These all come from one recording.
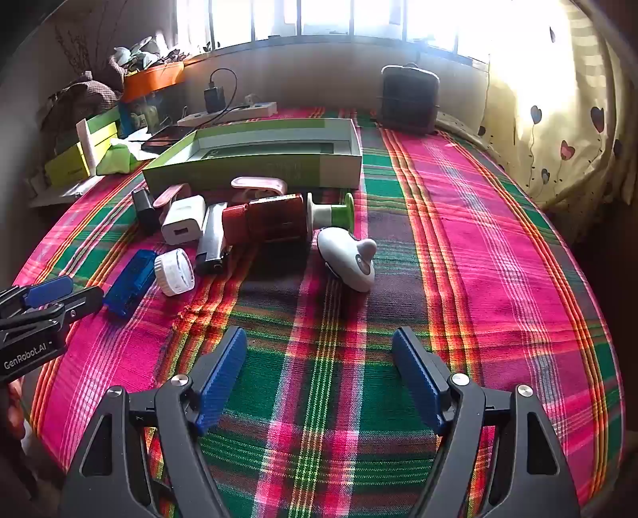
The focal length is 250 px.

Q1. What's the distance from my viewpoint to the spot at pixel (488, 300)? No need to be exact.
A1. 134 millimeters.

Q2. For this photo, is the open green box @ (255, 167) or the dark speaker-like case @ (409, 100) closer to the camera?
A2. The open green box.

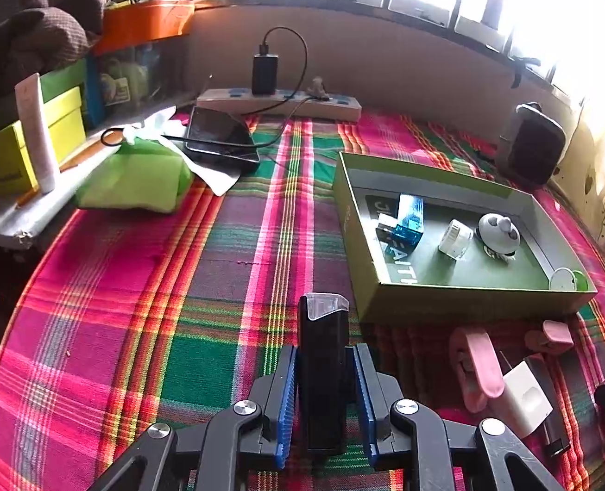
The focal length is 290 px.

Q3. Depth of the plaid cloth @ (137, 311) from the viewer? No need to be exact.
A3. 146 millimeters.

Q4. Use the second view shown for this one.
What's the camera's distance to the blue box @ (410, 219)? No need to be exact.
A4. 206 millimeters.

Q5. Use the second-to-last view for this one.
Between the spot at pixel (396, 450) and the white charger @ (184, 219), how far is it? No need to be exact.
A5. 196 millimeters.

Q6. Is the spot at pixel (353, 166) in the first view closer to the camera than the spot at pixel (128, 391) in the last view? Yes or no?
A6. No.

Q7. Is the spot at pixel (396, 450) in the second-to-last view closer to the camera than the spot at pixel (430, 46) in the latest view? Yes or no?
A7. Yes.

